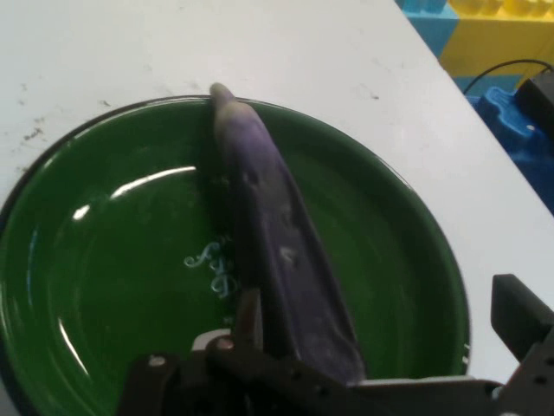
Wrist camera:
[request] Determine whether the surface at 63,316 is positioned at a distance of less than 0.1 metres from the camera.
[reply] no
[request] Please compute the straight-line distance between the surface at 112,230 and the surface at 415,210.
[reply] 0.166 metres
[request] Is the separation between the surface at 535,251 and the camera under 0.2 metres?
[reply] no
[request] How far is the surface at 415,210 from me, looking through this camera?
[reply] 0.299 metres
